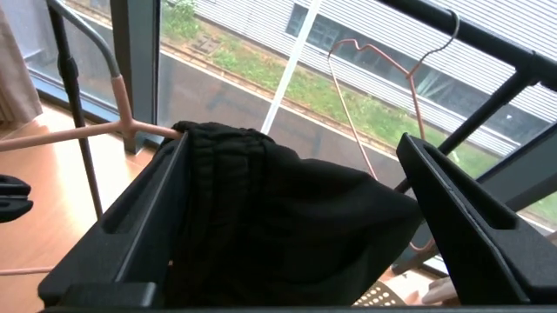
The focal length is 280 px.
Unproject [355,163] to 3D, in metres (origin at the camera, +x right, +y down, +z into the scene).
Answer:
(0.356, 0.039, 1.259)

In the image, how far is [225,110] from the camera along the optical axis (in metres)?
1.27

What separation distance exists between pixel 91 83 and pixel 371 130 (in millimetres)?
1318

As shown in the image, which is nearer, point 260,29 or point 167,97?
point 260,29

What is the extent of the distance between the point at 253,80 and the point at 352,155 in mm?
531

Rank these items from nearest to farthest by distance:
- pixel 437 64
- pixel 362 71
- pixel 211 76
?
pixel 437 64 < pixel 362 71 < pixel 211 76

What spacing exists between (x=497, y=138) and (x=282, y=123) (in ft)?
2.46

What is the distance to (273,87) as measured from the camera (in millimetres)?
1101

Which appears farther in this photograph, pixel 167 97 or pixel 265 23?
pixel 167 97

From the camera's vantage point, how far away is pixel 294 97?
1.11 meters

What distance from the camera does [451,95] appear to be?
0.79 metres

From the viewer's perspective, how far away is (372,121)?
3.426 feet

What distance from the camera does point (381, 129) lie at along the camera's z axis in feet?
3.48

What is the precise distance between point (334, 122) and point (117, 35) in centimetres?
82.3

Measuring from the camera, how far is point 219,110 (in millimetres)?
1278

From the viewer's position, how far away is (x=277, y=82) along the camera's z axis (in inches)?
42.51

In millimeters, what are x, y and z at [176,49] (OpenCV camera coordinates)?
(-394, -413, 1109)

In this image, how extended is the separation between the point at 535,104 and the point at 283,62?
0.74 metres

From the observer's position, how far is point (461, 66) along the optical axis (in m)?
0.73

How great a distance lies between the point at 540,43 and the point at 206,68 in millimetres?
996

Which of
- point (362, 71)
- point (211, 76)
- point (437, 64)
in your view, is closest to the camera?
point (437, 64)

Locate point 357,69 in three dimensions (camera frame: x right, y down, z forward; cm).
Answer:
(26.5, -27.9, 91.8)

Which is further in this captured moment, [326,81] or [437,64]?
[326,81]
